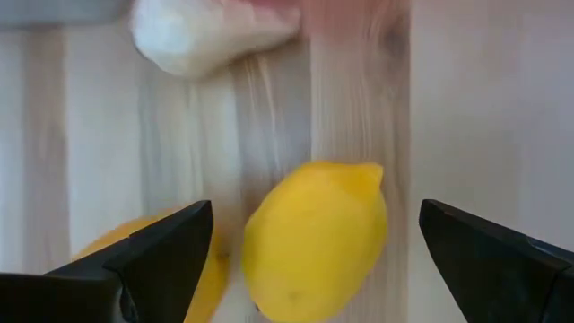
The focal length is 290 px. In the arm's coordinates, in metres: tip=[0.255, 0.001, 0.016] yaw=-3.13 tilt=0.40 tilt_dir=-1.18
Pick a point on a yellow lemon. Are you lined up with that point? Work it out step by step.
Yellow lemon: pixel (316, 238)
Spot straight below the gripper: (316, 215)
Error right in the image ≈ 0.000 m
Error up in the image ≈ -0.007 m
Image right, in the arm's axes = (cos(yaw), sin(yaw)) = (cos(-3.13), sin(-3.13)) = (-1.000, -0.012)
Image up, in the arm's axes = (-sin(yaw), cos(yaw)) = (0.012, -1.000)
Move = error right · image right + error up · image up = 0.000 · (-1.000, -0.012) + (-0.007) · (0.012, -1.000) = (0.000, 0.007) m
Goal = tip + move = (0.255, 0.001) + (0.000, 0.007) = (0.255, 0.008) m
Length of the move = √(0.000² + 0.007²) = 0.007 m
Lined up (within 0.02 m)? 0.007 < 0.02, so yes
